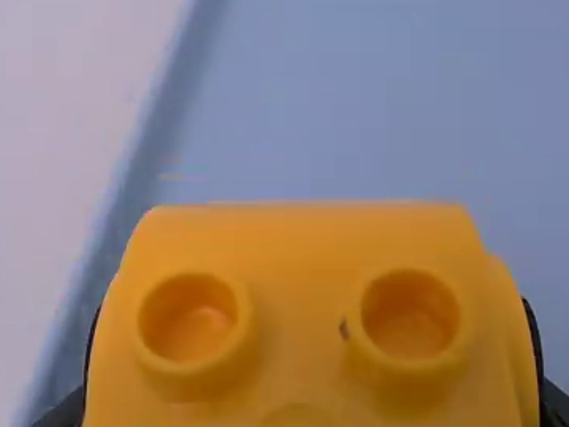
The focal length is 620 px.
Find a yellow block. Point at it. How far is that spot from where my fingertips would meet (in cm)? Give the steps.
Where the fingertips would meet: pixel (316, 413), depth ~ 9.5 cm
Yellow block: pixel (315, 385), depth ~ 6.3 cm
Forward = object depth - fingertip depth = 6.3 - 9.5 = -3.2 cm
Right of the fingertips ~ 0.0 cm
Down from the fingertips ~ -1.5 cm
Straight-line distance = sqrt(forward**2 + right**2 + down**2) = sqrt((-3.2)**2 + 0.0**2 + (-1.5)**2) = 3.5 cm
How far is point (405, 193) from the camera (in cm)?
15.6
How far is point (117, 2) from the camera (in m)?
0.187
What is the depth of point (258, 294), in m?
0.069
